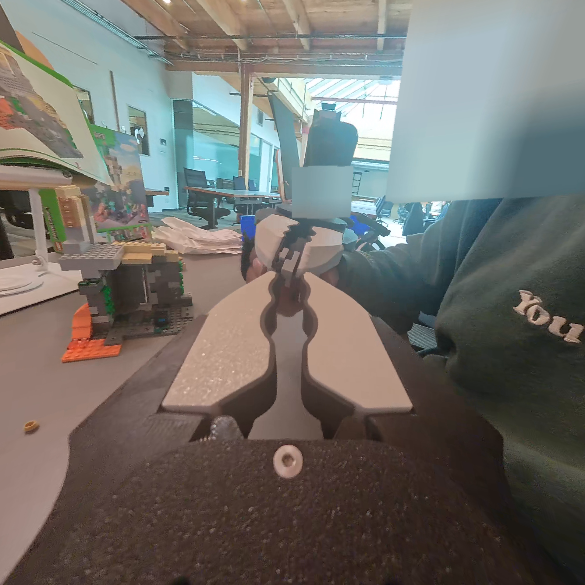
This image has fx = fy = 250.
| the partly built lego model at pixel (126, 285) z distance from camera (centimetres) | 34.9 |
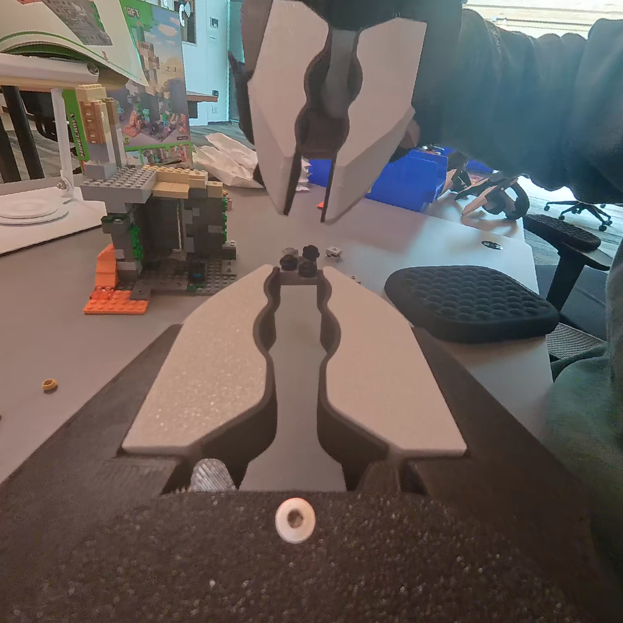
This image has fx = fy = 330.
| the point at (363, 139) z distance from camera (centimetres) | 12.3 |
